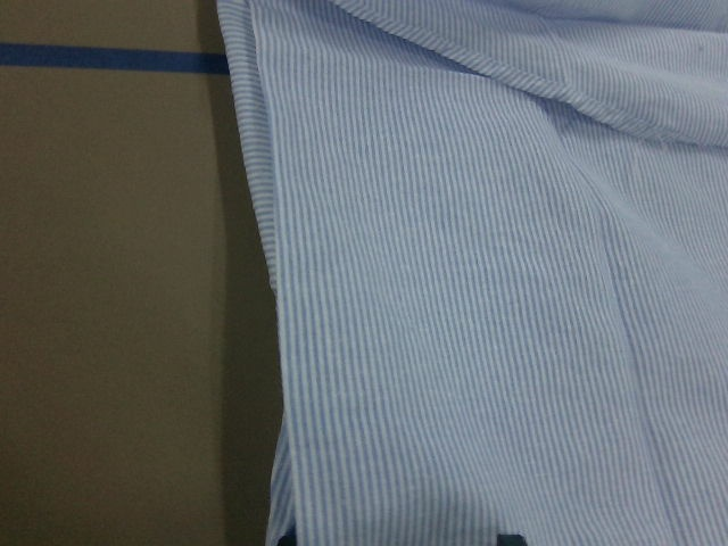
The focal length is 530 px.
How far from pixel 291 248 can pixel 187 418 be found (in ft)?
0.201

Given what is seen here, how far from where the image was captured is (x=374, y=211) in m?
0.187

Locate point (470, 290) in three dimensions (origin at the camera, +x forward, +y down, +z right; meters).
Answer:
(0.186, 0.005, 0.037)

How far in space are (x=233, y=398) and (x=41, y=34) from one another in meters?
0.151

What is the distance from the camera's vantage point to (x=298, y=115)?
19.5 centimetres

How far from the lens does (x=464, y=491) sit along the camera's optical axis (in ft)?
0.501

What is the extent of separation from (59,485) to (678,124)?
285mm

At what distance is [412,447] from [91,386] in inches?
3.82

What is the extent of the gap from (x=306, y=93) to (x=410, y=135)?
0.139 feet

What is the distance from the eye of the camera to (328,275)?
0.556ft

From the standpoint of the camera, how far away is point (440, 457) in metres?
0.155

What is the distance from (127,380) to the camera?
16.1 centimetres

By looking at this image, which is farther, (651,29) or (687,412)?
(651,29)

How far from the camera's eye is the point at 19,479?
14.5 cm

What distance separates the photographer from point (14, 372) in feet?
0.505

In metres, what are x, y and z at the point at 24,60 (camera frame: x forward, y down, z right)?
(0.188, -0.077, -0.121)

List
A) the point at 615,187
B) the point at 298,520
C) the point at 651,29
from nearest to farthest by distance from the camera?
the point at 298,520 < the point at 615,187 < the point at 651,29

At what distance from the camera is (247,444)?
0.535ft

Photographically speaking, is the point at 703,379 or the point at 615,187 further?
the point at 615,187

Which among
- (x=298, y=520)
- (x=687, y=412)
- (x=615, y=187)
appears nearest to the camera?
(x=298, y=520)

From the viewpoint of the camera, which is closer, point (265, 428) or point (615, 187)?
point (265, 428)

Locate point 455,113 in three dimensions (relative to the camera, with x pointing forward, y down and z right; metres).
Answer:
(0.214, -0.066, 0.037)

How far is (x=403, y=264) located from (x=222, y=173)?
2.91 inches
